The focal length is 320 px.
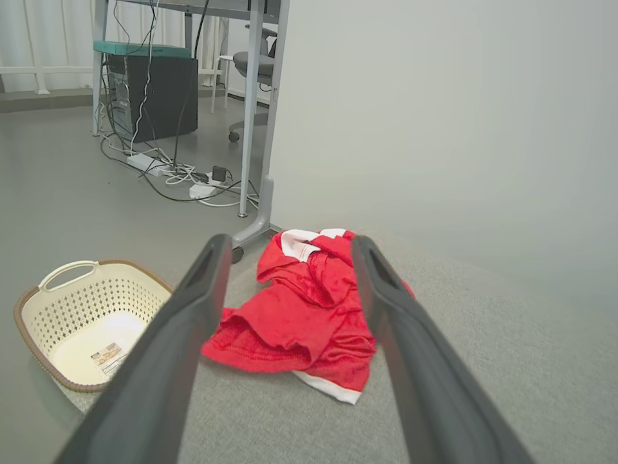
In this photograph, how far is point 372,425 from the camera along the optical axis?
0.26 m

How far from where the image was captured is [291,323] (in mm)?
307

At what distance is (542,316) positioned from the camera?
407 millimetres

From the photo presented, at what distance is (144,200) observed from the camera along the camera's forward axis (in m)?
1.30

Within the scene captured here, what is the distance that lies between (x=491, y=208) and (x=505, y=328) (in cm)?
42.8

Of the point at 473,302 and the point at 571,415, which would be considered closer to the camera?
the point at 571,415

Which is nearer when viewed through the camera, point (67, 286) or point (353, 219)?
point (67, 286)

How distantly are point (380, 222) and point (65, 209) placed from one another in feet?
3.87

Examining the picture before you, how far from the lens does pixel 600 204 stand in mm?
611

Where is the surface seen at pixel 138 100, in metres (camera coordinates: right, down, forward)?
(-0.922, -0.710, 1.645)

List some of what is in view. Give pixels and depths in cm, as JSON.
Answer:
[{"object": "garment", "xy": [303, 309], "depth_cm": 32.1}]

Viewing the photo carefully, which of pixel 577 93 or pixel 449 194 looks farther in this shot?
pixel 449 194

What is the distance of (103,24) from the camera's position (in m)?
1.44

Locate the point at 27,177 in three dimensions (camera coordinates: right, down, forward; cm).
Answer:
(-128.4, -24.7, 135.8)

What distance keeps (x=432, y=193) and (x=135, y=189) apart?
123.3 cm

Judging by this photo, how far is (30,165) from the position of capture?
1.45 meters

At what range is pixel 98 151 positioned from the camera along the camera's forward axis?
167.6cm

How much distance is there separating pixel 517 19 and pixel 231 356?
740 mm
